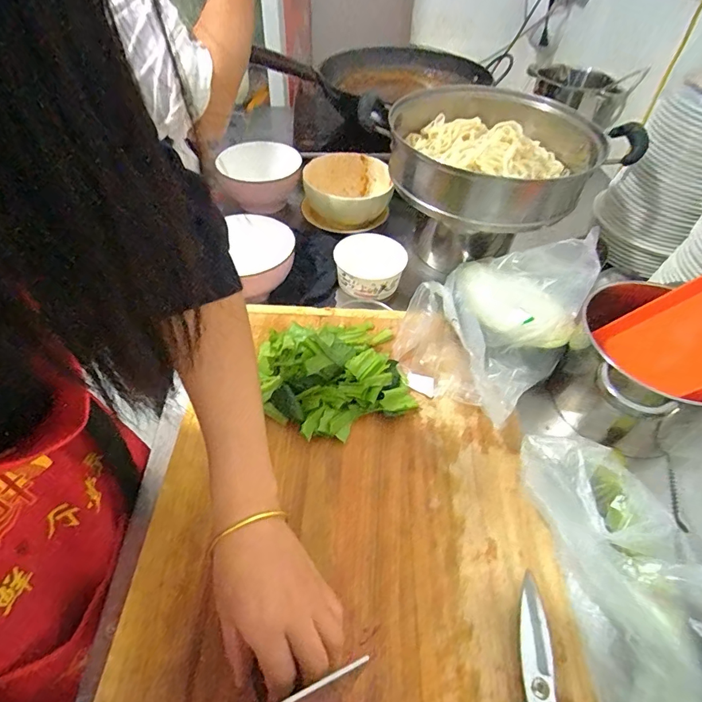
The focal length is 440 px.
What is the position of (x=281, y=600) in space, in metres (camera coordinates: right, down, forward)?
(-0.045, 0.161, 0.284)

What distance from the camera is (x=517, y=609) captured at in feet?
1.23

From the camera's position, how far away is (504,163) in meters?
0.58

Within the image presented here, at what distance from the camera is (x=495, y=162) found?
60.3cm

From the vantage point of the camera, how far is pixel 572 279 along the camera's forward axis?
0.55 m

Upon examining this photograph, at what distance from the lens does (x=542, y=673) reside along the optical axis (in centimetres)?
33.7

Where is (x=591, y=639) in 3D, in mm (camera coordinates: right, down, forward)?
(193, 232, 355)

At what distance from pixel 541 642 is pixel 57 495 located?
0.41 metres

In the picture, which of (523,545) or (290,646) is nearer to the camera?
(290,646)

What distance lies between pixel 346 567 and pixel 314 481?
8.8 cm

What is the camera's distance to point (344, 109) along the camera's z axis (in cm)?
83.2

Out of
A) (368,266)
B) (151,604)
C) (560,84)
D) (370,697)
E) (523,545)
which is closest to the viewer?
(370,697)

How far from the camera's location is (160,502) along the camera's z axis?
42.3cm

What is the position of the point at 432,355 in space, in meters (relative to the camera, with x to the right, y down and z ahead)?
(0.102, 0.005, 0.556)

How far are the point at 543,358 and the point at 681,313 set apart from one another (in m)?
0.16

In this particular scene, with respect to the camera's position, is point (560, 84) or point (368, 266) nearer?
point (368, 266)

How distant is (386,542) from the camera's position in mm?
411

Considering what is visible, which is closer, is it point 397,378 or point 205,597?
point 205,597

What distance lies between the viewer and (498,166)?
593 mm

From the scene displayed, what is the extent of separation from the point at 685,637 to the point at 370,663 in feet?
0.79

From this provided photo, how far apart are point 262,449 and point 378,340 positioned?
251 millimetres

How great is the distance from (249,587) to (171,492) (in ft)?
0.60

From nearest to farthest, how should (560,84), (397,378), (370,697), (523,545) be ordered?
(370,697), (523,545), (397,378), (560,84)
